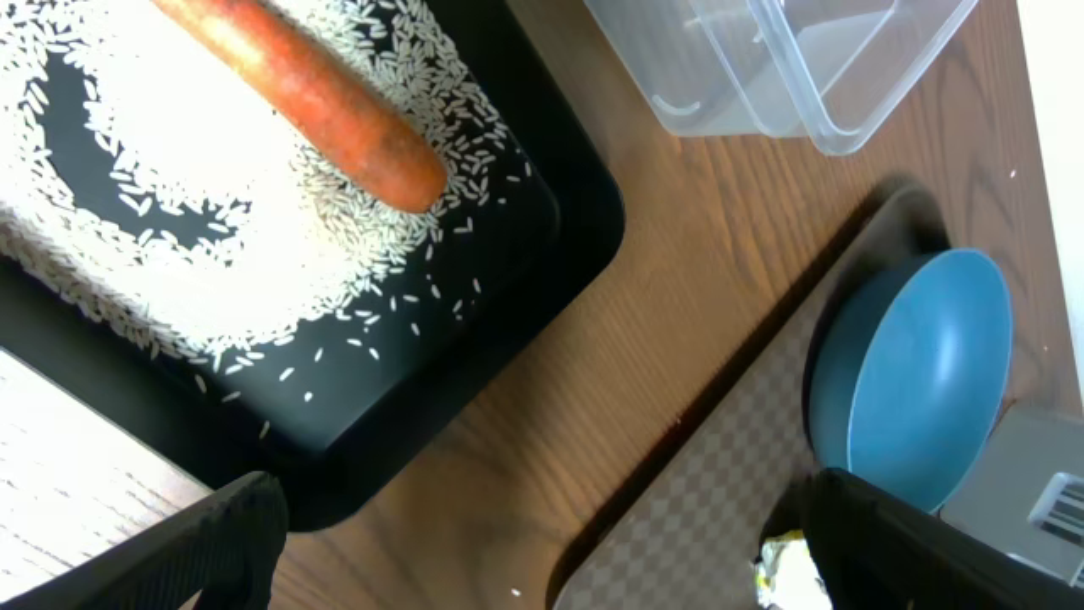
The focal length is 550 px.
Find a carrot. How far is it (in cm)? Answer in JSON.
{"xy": [351, 126], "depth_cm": 18.8}
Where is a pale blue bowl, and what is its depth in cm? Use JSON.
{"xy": [917, 349], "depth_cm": 42.6}
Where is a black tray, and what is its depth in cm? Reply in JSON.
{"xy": [336, 451], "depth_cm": 23.0}
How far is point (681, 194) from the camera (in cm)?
30.1
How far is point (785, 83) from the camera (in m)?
0.195
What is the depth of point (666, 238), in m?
0.302
